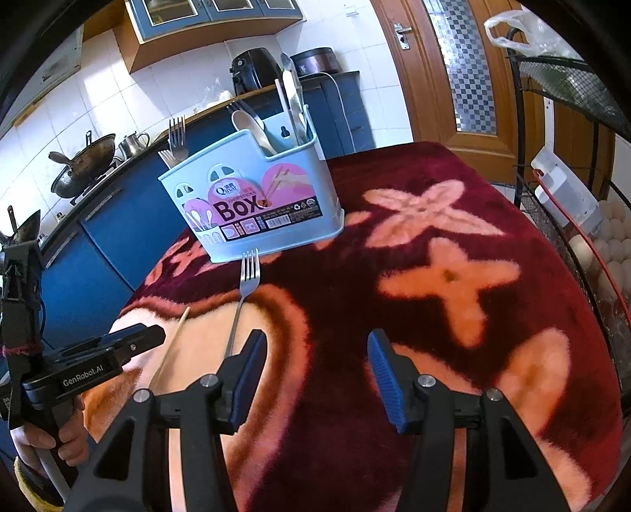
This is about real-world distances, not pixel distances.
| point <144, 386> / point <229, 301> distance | 129 mm |
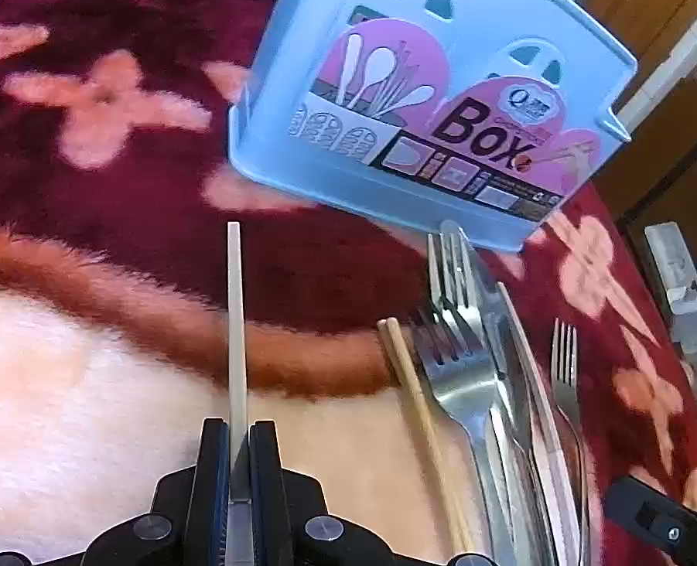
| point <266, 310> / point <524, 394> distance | 115 mm |
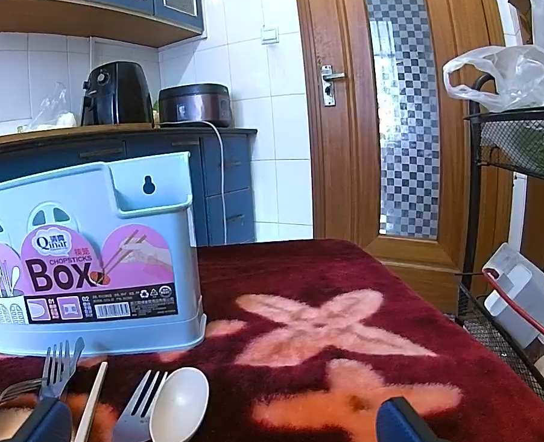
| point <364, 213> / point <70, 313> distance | 1418 mm |
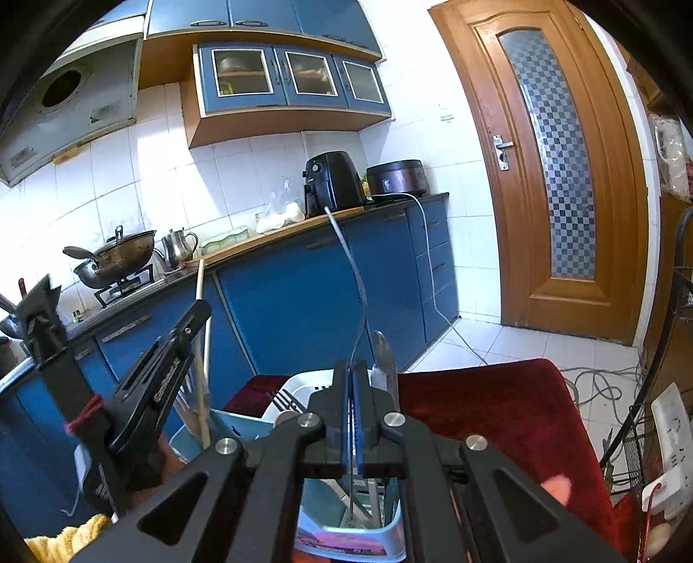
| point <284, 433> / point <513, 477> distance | 68 mm |
